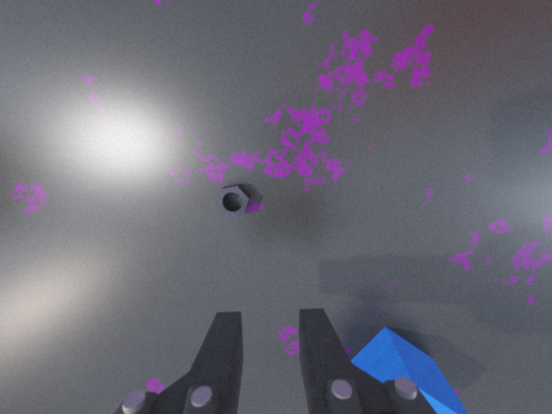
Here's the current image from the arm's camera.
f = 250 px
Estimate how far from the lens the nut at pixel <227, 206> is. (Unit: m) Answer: 0.136 m
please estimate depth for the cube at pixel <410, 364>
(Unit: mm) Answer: 132 mm
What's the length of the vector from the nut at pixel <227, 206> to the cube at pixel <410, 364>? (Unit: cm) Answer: 13.0 cm
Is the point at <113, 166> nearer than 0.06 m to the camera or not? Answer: No
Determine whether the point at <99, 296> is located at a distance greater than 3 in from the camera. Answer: Yes
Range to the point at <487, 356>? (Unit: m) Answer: 0.154 m
